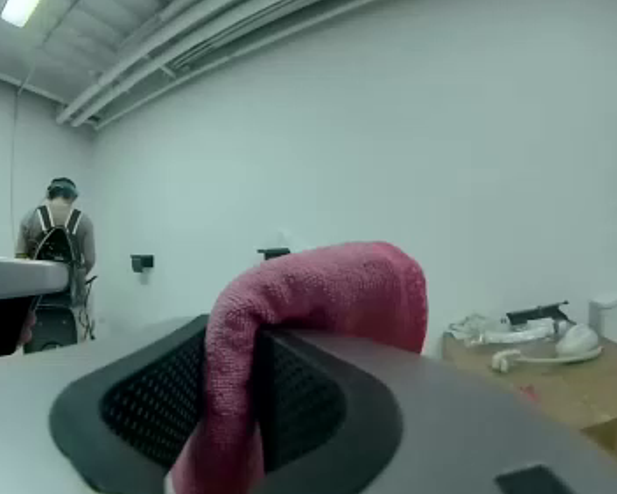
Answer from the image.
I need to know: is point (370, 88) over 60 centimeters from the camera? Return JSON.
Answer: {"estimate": true}
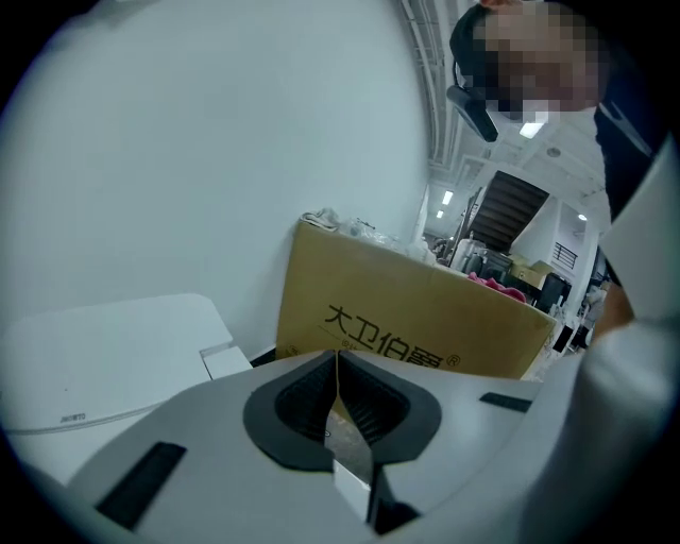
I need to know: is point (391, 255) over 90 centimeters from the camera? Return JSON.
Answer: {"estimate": false}
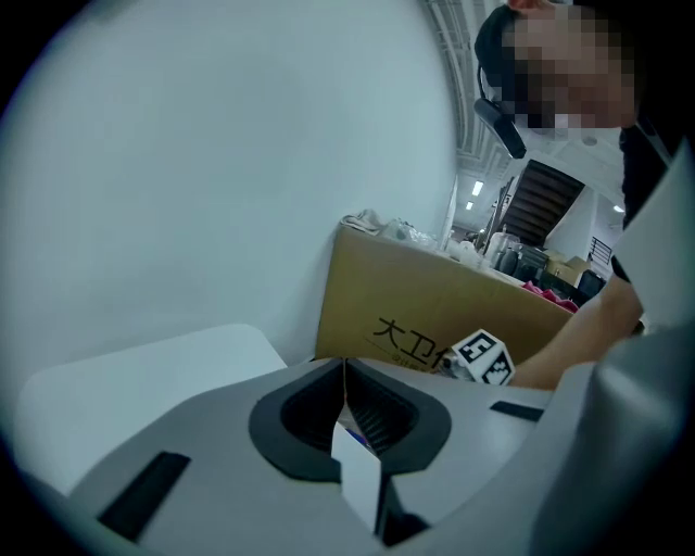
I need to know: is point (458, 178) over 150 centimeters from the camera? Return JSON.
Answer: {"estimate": true}
